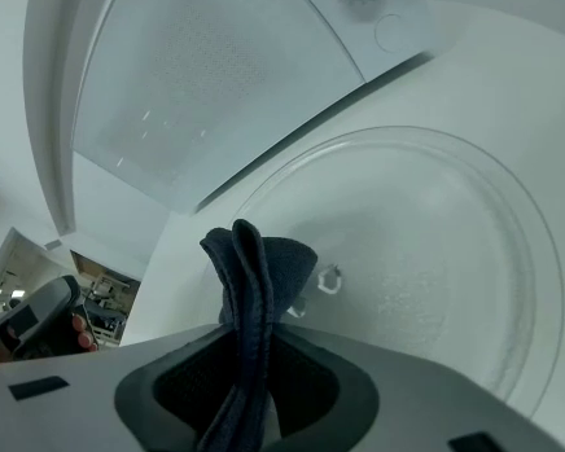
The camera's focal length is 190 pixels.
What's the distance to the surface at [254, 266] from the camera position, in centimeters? 9.9cm or so.
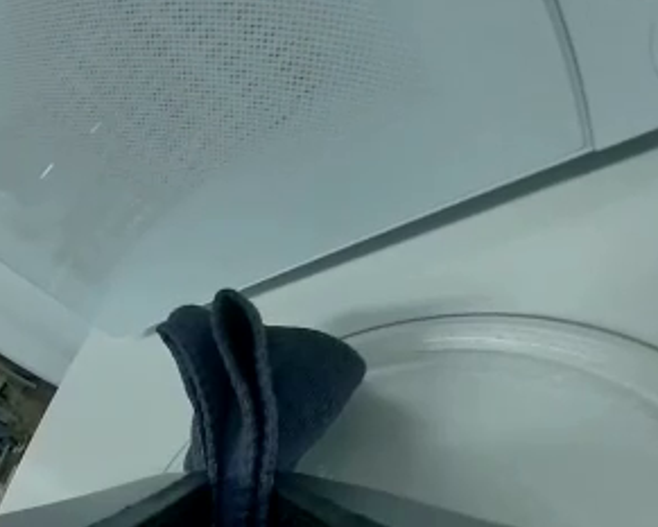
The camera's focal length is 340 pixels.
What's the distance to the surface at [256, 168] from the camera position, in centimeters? 14.3cm or so.
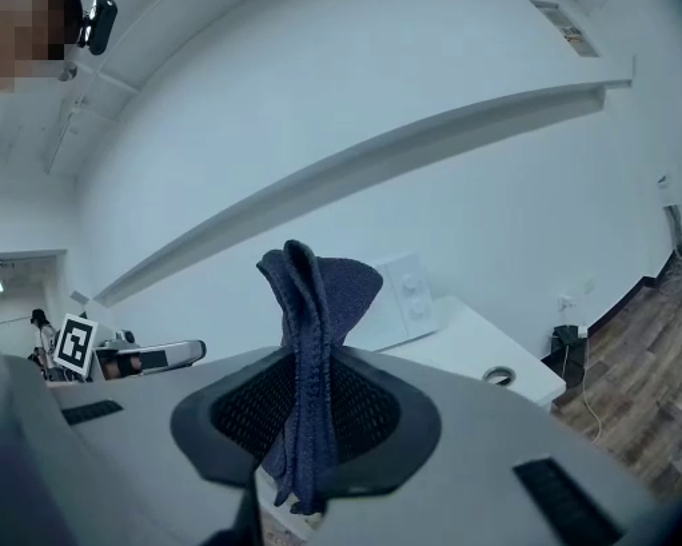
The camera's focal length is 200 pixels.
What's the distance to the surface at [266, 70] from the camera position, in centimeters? 71.8cm or so.
